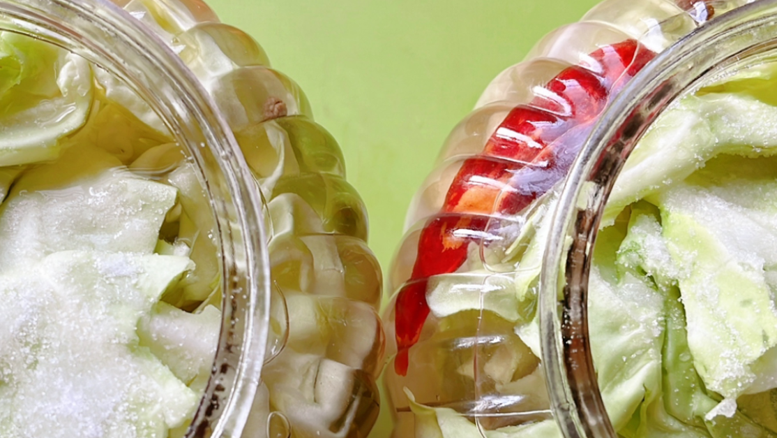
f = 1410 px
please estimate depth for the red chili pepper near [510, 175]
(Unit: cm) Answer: 26 centimeters
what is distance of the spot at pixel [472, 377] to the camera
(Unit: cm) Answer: 25 centimeters
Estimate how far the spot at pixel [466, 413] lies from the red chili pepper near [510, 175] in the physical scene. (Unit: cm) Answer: 4 centimeters
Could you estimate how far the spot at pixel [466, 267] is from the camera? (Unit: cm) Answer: 26 centimeters
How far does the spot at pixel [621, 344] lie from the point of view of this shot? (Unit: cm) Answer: 24 centimeters
